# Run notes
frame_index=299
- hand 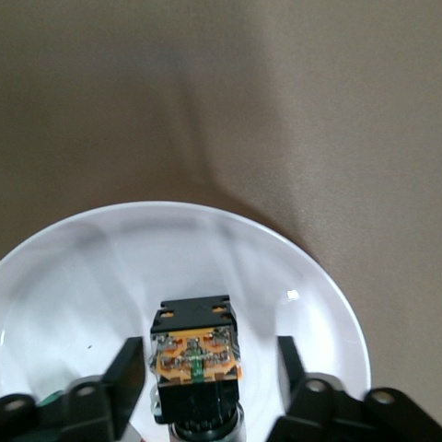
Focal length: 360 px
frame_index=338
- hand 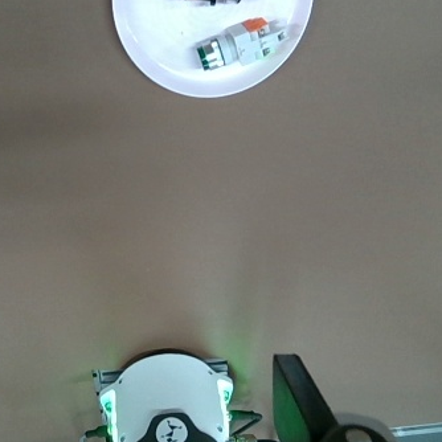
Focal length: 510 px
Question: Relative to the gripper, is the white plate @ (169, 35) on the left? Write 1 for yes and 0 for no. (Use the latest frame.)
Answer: 0

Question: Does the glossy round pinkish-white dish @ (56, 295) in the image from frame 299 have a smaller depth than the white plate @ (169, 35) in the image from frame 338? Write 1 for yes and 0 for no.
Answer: 1

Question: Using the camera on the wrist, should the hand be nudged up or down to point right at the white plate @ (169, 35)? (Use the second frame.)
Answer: up

